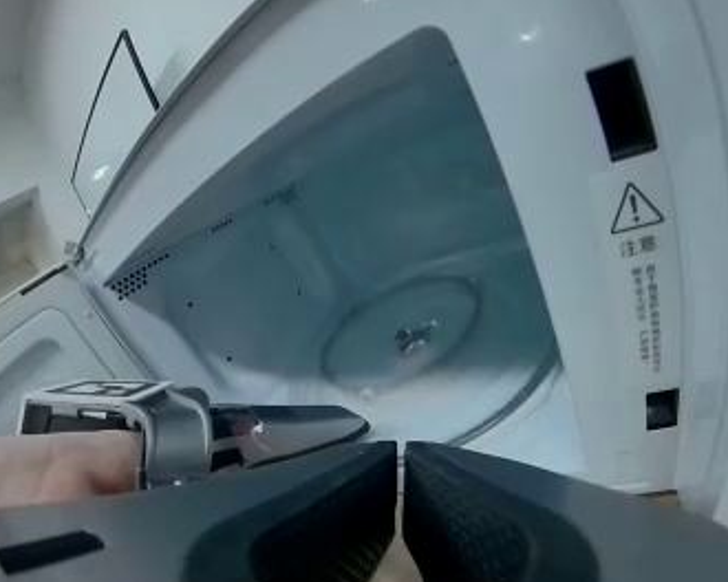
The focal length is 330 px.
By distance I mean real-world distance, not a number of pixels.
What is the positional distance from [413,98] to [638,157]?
25.8 centimetres

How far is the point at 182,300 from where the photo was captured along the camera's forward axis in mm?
287

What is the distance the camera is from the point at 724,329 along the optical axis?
0.057 meters

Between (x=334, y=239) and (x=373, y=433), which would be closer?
(x=373, y=433)

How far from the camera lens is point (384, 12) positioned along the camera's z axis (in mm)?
67

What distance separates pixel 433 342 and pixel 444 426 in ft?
0.319

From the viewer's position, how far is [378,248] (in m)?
0.415

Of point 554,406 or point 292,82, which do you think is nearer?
point 292,82

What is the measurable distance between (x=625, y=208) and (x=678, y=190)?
1.4 centimetres

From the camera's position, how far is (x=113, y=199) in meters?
0.157

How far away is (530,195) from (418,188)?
0.286 meters

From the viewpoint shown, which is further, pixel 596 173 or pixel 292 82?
pixel 292 82

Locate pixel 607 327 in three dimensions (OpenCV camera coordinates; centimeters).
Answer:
(7.3, 1.1, 8.4)

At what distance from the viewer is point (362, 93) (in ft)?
0.310

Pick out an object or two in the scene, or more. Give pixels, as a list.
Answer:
- clear glass turntable plate [466, 369]

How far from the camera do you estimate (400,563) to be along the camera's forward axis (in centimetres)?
16.7

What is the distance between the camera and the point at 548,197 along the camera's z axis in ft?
0.245

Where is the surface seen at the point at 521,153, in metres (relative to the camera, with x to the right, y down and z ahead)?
(0.038, -0.034, 0.072)
